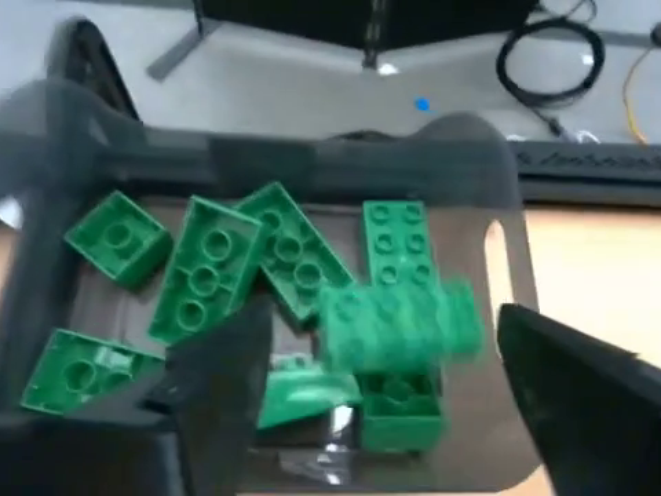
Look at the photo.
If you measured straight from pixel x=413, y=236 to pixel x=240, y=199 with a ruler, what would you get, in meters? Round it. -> around 0.09 m
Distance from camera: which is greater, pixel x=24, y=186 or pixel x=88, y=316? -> pixel x=88, y=316
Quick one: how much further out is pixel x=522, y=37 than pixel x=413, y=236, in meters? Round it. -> around 1.11 m
